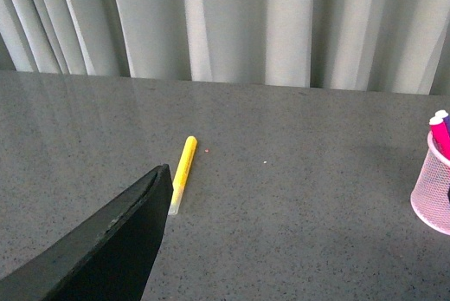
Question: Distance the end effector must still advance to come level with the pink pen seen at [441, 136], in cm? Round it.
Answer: about 24 centimetres

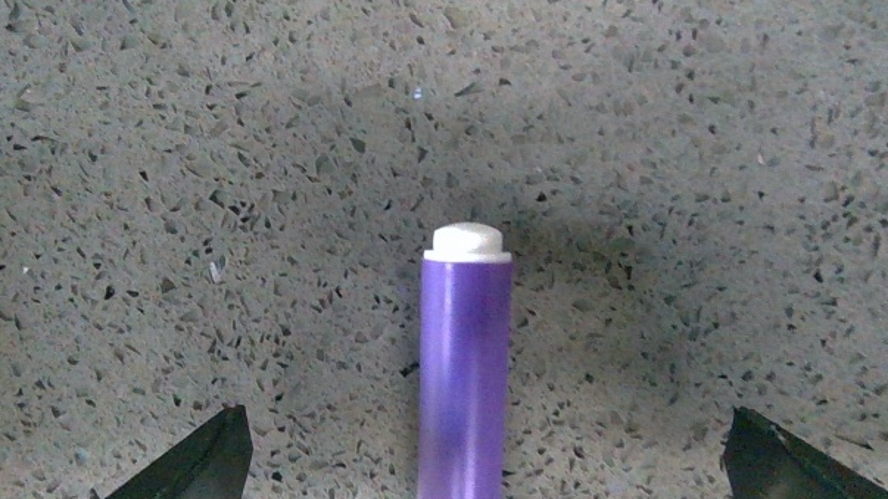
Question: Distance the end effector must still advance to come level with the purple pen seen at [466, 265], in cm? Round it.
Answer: about 1 centimetre

